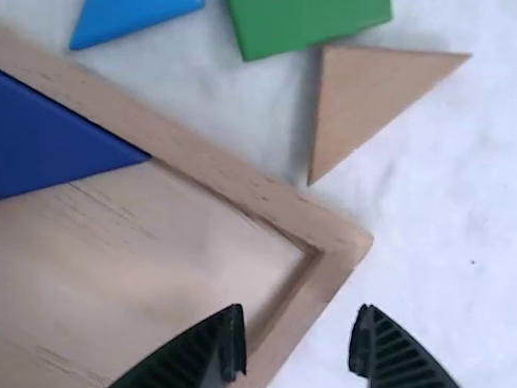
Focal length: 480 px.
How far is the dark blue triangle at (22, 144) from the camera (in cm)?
12.3
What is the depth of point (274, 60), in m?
0.122
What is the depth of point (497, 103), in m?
0.124
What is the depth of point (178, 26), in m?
0.121
